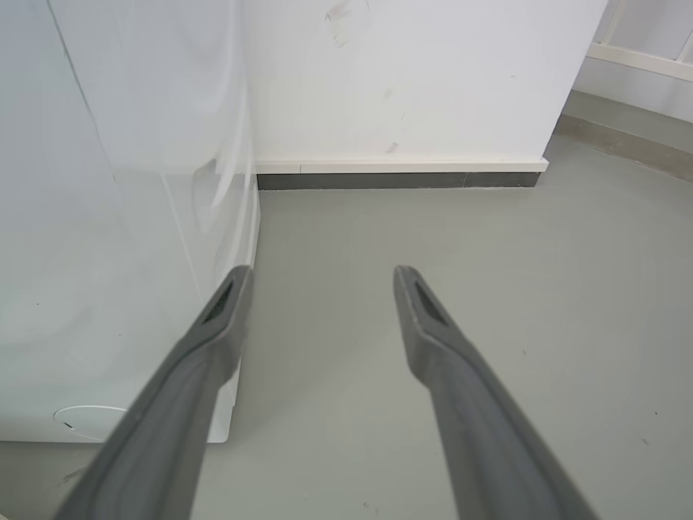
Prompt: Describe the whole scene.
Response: Two grey gripper fingers reach in from the bottom of the view over a smooth grey floor with a few small specks on it. A shiny white panel, which looks like the side of an appliance, stands on the left. Ahead is a scuffed white wall with a pale ledge and a dark strip along its base.

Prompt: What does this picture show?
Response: A gripper's two grey fingers are held open above a plain grey floor, with a glossy white object on the left and a white wall ahead.

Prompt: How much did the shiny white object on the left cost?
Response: The photo can't tell me its price.

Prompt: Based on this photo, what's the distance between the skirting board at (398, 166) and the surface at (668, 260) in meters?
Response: about 0.578 meters

